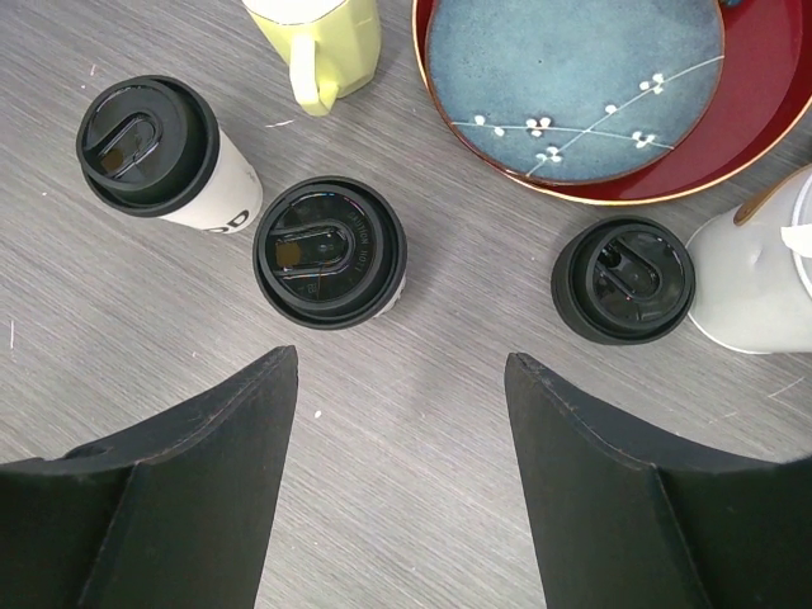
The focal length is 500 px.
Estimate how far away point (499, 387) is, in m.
0.370
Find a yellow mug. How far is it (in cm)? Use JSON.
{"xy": [327, 38], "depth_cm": 31.6}
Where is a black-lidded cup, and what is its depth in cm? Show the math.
Pixel: (331, 237)
Endpoints: (330, 176), (330, 329)
Size in pixels = 329 − 176 = 153 px
True size ≈ 8.7 cm
Depth = focal length × true size / size in pixels = 500 × 8.7 / 153 = 28.4 cm
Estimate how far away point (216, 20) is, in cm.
43.0
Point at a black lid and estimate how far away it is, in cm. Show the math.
Pixel: (147, 140)
Endpoints: (98, 194), (197, 95)
Size in pixels = √((197 − 98)² + (194 − 95)²) = 140 px
True size ≈ 8.6 cm
Depth = focal length × true size / size in pixels = 500 × 8.6 / 140 = 30.7 cm
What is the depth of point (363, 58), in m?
0.360
